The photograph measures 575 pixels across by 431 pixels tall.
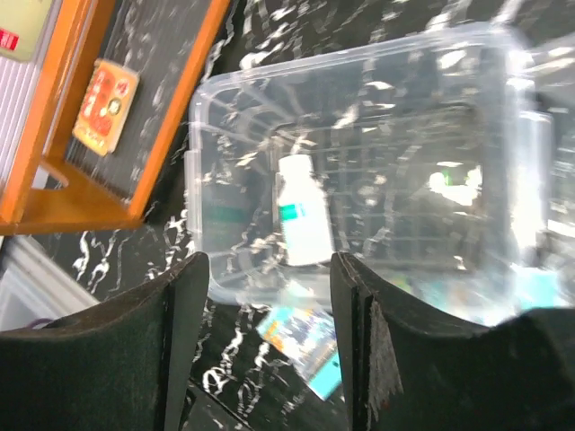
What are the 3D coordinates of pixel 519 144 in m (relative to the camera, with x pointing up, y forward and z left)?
(0.039, 0.183, -0.121)

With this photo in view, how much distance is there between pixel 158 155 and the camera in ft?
1.321

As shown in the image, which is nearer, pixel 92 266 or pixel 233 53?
pixel 233 53

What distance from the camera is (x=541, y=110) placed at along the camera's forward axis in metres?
0.279

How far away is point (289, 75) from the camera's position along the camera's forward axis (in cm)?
23.9

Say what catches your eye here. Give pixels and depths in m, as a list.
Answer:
- box (359, 135): 0.336 m

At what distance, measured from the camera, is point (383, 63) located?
220 millimetres

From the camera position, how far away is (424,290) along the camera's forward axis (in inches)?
12.46

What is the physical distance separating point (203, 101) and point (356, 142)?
0.149m

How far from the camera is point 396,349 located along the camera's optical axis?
0.219 ft

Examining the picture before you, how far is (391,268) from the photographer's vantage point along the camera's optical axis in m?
0.327

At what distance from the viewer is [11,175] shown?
290 mm

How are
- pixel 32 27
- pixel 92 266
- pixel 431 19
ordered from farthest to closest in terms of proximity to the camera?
pixel 92 266
pixel 431 19
pixel 32 27

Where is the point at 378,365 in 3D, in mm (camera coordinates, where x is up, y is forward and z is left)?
(-33, 79, -20)

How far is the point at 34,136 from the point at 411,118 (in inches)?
12.42

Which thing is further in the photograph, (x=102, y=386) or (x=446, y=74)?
(x=446, y=74)

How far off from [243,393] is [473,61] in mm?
378

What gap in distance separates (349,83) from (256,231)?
0.171 metres
